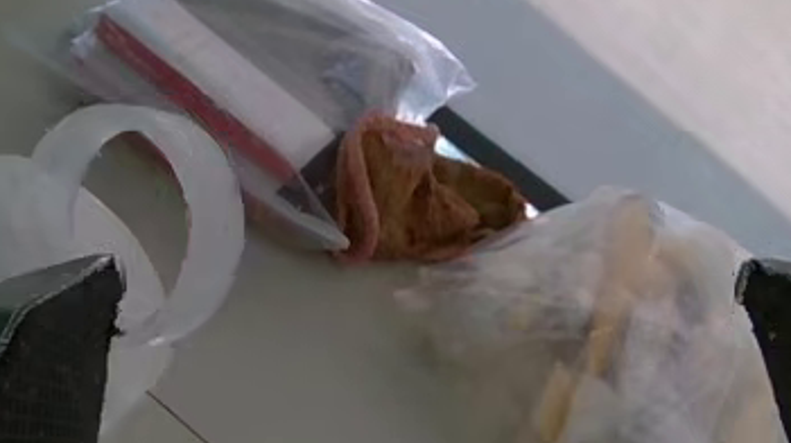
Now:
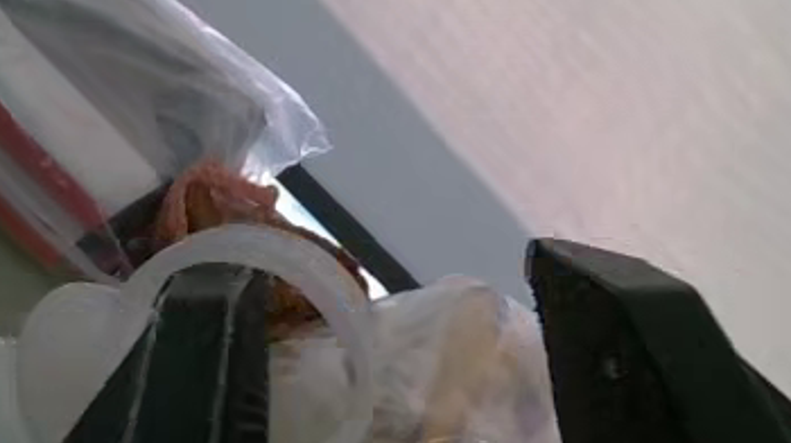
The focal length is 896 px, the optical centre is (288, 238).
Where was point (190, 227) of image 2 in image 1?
[368, 169]
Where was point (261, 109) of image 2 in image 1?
[408, 59]
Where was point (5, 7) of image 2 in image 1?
[185, 4]
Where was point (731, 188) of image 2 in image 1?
out of view
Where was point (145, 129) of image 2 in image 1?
[313, 91]
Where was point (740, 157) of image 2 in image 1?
out of view
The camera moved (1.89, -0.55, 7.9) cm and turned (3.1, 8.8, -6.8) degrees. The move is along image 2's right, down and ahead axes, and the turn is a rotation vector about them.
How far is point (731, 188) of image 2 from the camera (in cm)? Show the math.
Match in image 1: out of view, so can't triangulate
Depth ≈ 73.5 cm
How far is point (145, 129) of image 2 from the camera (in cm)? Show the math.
Match in image 1: (313, 91)
Lens distortion: small
Without the rotation = (313, 91) rotated by (-3.1, -8.8, 6.8) degrees = (190, 135)
Parallax in x = 190 − 145 = 45 px
Pixels from centre = 190 − 288 = -98 px
Depth = (focal length × move right − pixels from centre × move ahead) / parallax = (896 × 1.89 − (-98) × 7.9) / 45 = (1693.44 − (-774.2)) / 45 = 2467.64 / 45 = 54.8 cm
